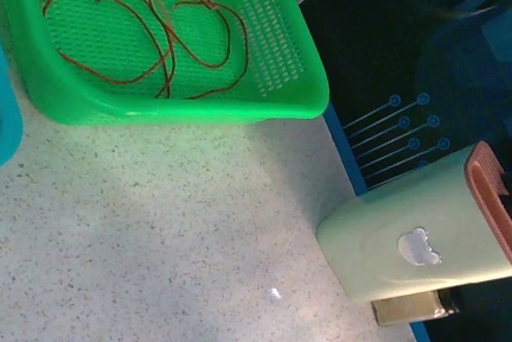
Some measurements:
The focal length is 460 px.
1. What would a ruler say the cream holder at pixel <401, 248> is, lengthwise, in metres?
It's about 0.202 m long.
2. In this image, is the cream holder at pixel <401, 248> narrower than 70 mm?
No
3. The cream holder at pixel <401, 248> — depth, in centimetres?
It's 52.8 cm away.
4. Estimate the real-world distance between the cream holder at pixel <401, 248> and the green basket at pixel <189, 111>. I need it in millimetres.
Looks like 306 mm.
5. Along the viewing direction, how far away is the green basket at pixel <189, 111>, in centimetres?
Estimated at 38.5 cm.
